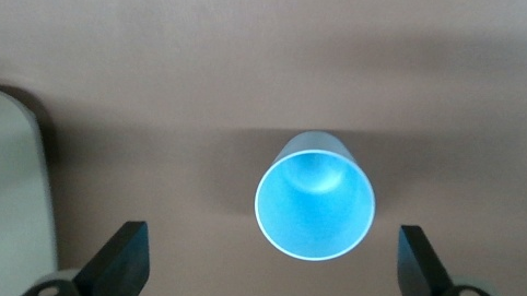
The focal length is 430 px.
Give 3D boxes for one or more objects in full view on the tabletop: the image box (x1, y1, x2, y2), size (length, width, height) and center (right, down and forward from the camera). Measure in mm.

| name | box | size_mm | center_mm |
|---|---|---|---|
| blue plastic cup | [255, 131, 375, 261] | [79, 75, 73] | [40, 28, 324] |

